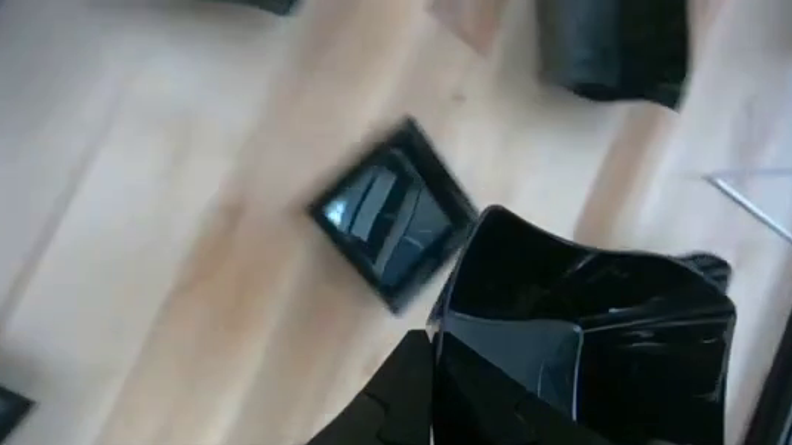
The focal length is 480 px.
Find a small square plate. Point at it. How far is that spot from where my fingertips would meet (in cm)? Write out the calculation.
Where the fingertips would meet: at (431, 350), depth ~ 10.9 cm
Small square plate: at (395, 212), depth ~ 21.6 cm
Forward = object depth - fingertip depth = 21.6 - 10.9 = 10.7 cm
Right of the fingertips ~ -0.6 cm
Down from the fingertips ~ -4.4 cm
Distance = sqrt(forward**2 + right**2 + down**2) = sqrt(10.7**2 + (-0.6)**2 + (-4.4)**2) = 11.6 cm
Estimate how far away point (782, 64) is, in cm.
32.6
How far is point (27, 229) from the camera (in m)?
0.167
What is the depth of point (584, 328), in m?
0.130
